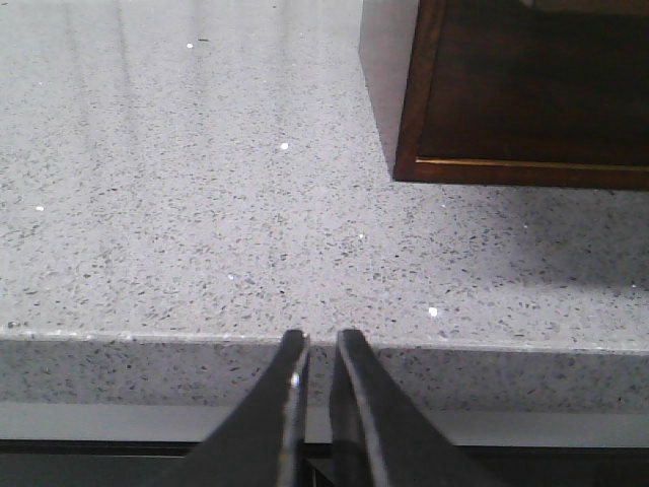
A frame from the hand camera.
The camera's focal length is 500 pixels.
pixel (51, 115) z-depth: 33.3 centimetres
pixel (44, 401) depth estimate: 19.3 centimetres
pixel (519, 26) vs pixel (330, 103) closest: pixel (519, 26)
